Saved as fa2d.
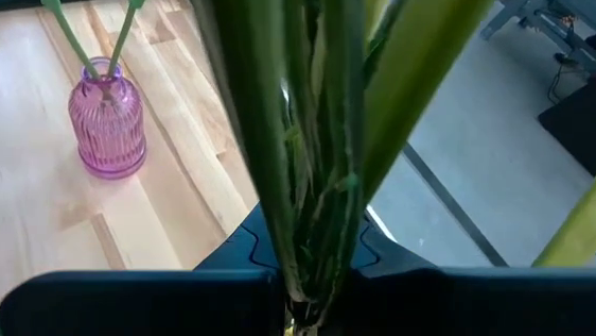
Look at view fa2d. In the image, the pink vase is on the left.
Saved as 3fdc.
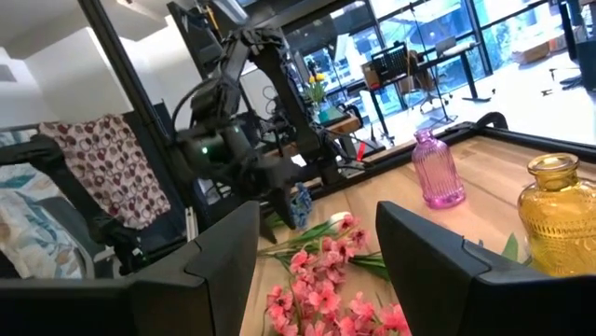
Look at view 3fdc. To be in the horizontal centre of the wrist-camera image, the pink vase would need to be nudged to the left.
